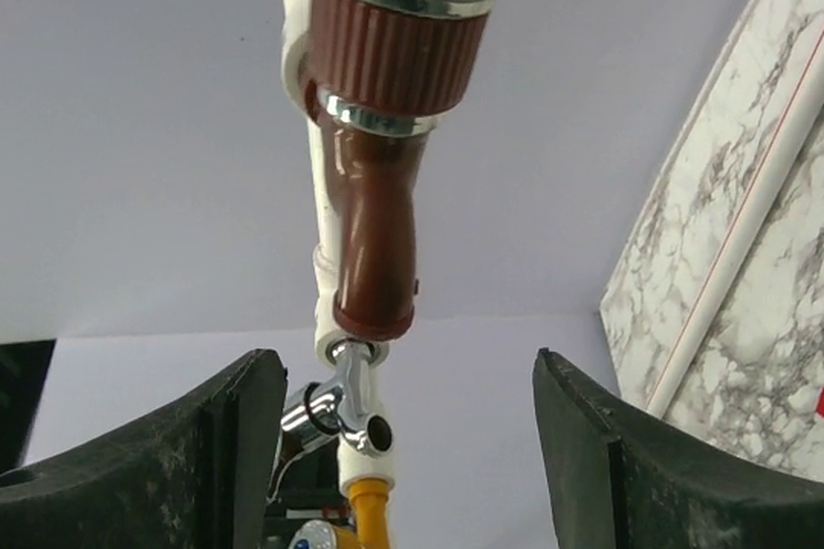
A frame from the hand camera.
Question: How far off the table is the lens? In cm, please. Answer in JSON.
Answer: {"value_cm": 35.9}

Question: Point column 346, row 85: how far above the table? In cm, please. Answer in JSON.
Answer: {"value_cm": 36.6}

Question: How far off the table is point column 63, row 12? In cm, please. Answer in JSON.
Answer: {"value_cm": 64.5}

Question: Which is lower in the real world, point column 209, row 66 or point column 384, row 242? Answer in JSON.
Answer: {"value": "point column 384, row 242"}

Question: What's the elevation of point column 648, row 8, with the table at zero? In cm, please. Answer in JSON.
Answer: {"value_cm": 9.3}

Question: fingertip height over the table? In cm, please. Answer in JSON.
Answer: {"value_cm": 35.4}

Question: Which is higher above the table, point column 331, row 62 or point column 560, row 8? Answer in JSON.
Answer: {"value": "point column 331, row 62"}

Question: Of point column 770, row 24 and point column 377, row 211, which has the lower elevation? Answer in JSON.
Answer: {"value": "point column 770, row 24"}

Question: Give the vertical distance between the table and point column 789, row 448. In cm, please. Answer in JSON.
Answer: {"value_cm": 0.0}

